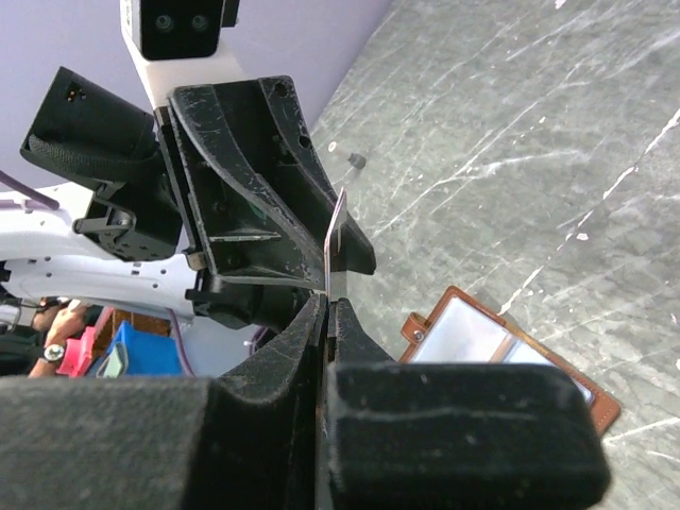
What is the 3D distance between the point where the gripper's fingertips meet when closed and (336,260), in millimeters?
39

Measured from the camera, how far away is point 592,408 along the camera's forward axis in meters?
0.283

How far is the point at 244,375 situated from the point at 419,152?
46.9cm

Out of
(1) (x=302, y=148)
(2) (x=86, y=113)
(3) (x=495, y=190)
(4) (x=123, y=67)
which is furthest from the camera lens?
(4) (x=123, y=67)

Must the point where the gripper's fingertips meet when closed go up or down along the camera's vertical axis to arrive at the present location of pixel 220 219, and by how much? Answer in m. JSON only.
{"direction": "up", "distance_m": 0.034}

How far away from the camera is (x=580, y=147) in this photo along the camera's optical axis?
0.357 metres

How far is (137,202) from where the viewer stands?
0.308 meters

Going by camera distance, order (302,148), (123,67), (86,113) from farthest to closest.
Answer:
(123,67) → (86,113) → (302,148)

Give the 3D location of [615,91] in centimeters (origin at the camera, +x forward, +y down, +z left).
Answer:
(34.9, -13.5, -22.6)

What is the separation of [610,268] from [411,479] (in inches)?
13.36

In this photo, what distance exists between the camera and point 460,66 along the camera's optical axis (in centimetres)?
50.4

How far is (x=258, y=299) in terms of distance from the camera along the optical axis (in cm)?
52.6

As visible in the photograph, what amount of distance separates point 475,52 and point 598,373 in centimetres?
38.0

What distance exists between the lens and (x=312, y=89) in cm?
72.5

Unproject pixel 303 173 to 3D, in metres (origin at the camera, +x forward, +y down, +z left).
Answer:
(0.215, -0.040, 0.023)

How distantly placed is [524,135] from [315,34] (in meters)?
0.427

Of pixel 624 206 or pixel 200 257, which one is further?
pixel 624 206

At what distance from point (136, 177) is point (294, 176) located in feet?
0.396

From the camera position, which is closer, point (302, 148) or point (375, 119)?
point (302, 148)

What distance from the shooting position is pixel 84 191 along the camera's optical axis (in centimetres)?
34.2

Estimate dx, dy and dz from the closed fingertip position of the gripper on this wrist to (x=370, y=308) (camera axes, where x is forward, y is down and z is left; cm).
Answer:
(33.7, 4.9, -2.9)

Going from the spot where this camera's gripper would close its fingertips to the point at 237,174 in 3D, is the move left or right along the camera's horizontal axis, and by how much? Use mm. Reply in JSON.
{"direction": "left", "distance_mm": 49}

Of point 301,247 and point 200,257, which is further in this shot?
point 200,257

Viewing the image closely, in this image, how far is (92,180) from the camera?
259mm

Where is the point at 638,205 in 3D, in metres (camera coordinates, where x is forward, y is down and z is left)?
(0.308, -0.035, -0.216)

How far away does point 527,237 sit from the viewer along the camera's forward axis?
367 mm

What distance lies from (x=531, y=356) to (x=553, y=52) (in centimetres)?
29.8
